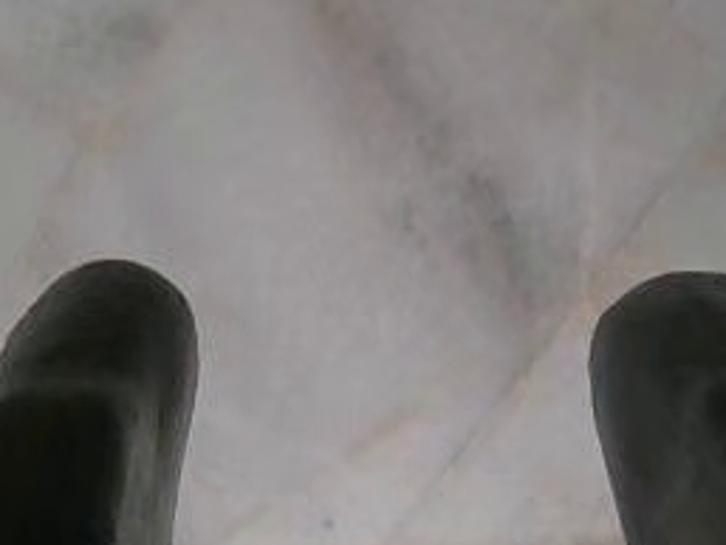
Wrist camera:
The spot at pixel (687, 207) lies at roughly 24 inches from the camera.
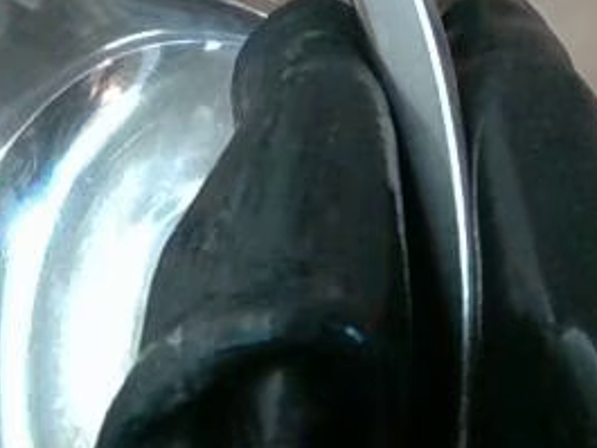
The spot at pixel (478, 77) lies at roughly 3 inches from the camera.
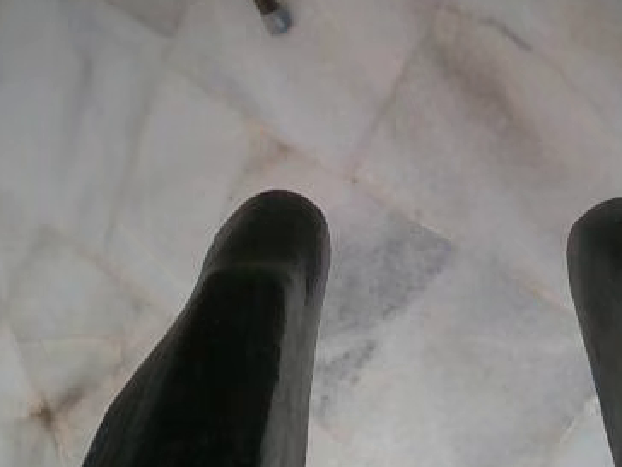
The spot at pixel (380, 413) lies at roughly 28 inches from the camera.
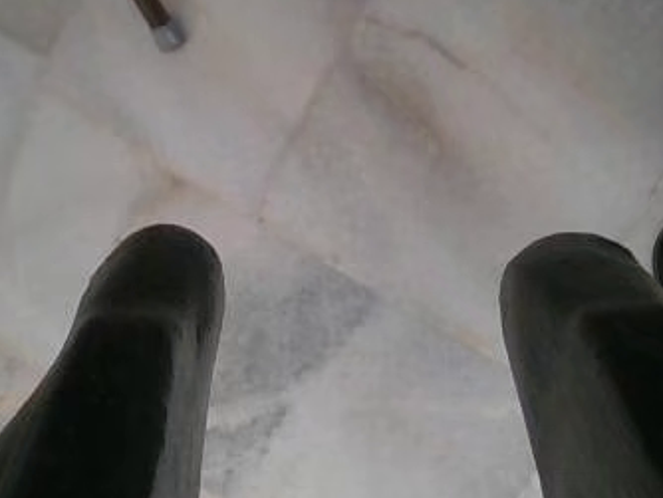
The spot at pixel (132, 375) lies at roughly 3 inches from the camera.
